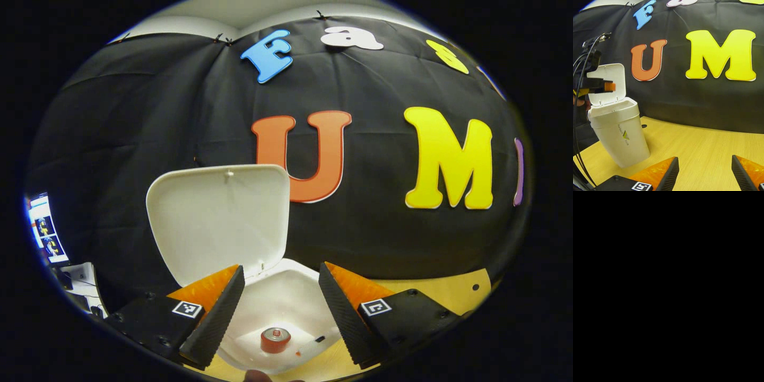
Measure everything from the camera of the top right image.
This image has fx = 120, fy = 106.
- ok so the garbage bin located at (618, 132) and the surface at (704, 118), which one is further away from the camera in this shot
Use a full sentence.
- Checking the garbage bin located at (618, 132) against the surface at (704, 118), the farther from the camera turns out to be the surface at (704, 118).
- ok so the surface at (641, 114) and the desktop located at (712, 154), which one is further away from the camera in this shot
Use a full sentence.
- Checking the surface at (641, 114) against the desktop located at (712, 154), the farther from the camera turns out to be the surface at (641, 114).
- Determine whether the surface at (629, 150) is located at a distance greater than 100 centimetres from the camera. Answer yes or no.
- no
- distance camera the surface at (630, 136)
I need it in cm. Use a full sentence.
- In this image, the depth of the surface at (630, 136) is roughly 41.2 centimetres.
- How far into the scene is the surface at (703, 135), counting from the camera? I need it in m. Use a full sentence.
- The camera is separated from the surface at (703, 135) by 0.601 metres.
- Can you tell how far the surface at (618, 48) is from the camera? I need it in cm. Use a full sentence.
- From where the picture was taken, the surface at (618, 48) is about 90.0 centimetres away.
